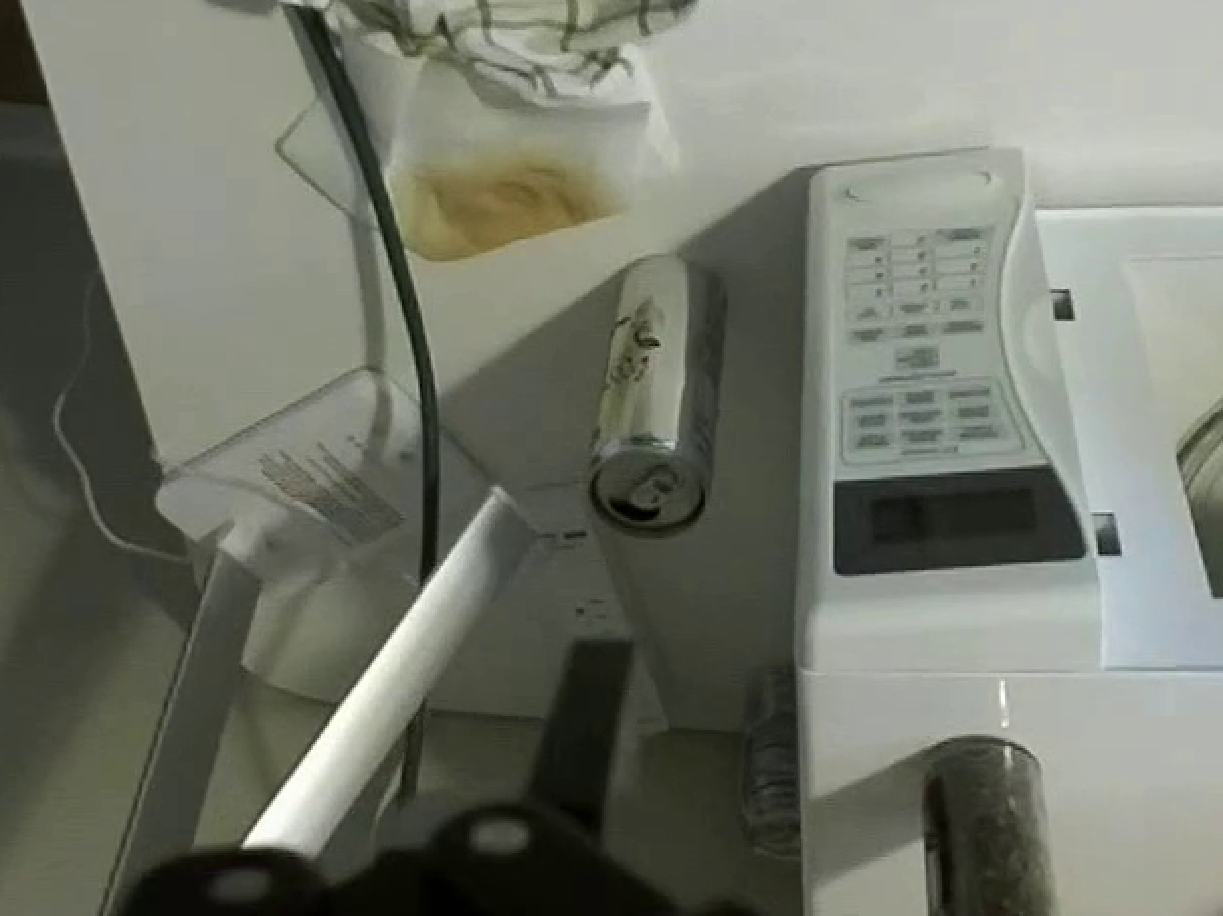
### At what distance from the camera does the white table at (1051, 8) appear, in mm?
639 mm

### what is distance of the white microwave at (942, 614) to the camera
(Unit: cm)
47.3 cm

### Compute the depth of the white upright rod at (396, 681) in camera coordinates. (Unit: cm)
66.0 cm

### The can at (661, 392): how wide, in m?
0.054 m

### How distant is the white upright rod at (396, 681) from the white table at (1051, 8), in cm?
41.9 cm

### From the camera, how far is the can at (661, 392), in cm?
65.9 cm

